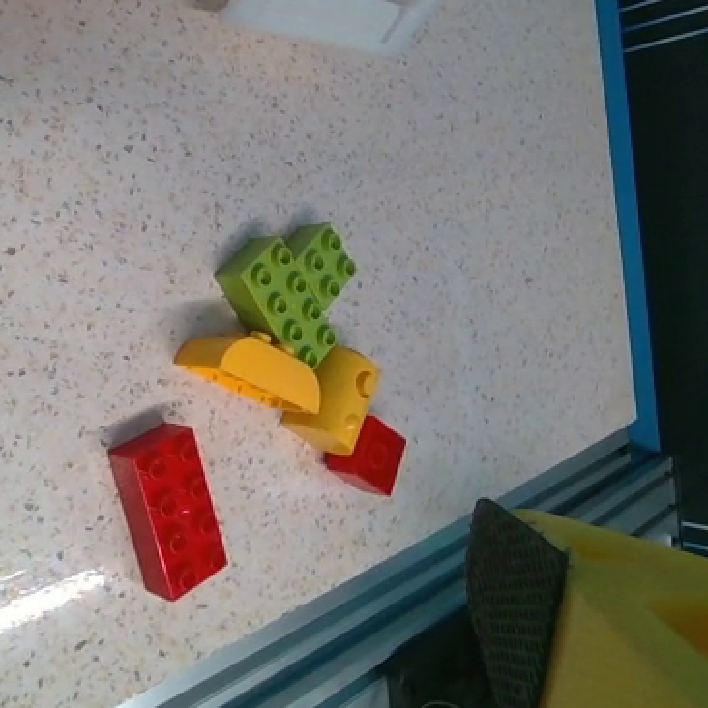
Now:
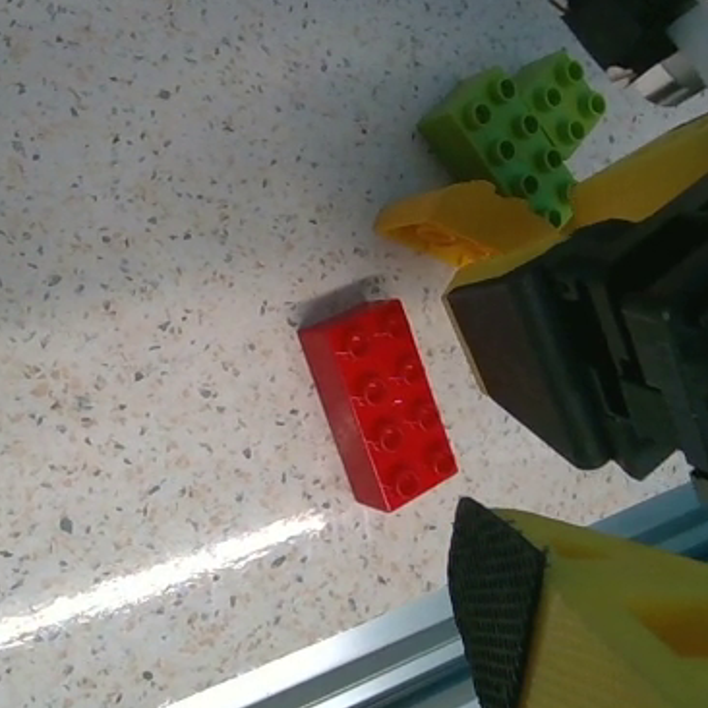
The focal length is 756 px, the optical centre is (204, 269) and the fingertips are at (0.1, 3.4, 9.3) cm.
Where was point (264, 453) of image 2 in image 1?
[74, 554]
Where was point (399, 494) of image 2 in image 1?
[181, 586]
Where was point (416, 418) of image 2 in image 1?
[198, 525]
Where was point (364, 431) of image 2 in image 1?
[157, 535]
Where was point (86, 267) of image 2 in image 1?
out of view
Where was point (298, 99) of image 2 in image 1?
[122, 255]
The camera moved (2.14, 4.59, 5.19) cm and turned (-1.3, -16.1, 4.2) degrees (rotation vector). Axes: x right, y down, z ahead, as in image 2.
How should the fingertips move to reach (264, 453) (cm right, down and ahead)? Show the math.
In image 1: (74, 554)
Lens distortion: small
Corrected for the turn = (74, 554) rotated by (1.3, 16.1, -4.2) degrees = (308, 534)
Shift in y = 534 − 453 = 81 px
Pixels from centre = 534 − 269 = 265 px
Depth = (focal length × move down − pixels from centre × move ahead) / shift = (756 × 4.59 − 265 × 5.19) / 81 = (3470.04 − 1375.35) / 81 = 2094.69 / 81 = 25.9 cm
Right of the camera = (x − centre x) × depth / focal length = (264 − 204) × 25.9 / 756 = 2.1 cm
Down from the camera = (y − centre y) × depth / focal length = (453 − 269) × 25.9 / 756 = 6.3 cm
Offset = (right, down, depth) − fingertips = (2.1, 6.3, 25.9) − (0.1, 3.4, 9.3) = (2.0, 2.9, 16.6) cm
Between the fingers? no
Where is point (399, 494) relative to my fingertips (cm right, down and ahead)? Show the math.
In image 1: (181, 586)
Lens distortion: small
Corrected for the turn = (181, 586) rotated by (1.3, 16.1, -4.2) degrees = (420, 570)
Shift in y = 570 − 494 = 76 px
Pixels from centre = 570 − 269 = 301 px
Depth = (focal length × move down − pixels from centre × move ahead) / shift = (756 × 4.59 − 301 × 5.19) / 76 = (3470.04 − 1562.19) / 76 = 1907.85 / 76 = 25.1 cm
Right of the camera = (x − centre x) × depth / focal length = (399 − 204) × 25.1 / 756 = 6.5 cm
Down from the camera = (y − centre y) × depth / focal length = (494 − 269) × 25.1 / 756 = 7.5 cm
Offset = (right, down, depth) − fingertips = (6.5, 7.5, 25.1) − (0.1, 3.4, 9.3) = (6.4, 4.1, 15.8) cm
Between the fingers? no
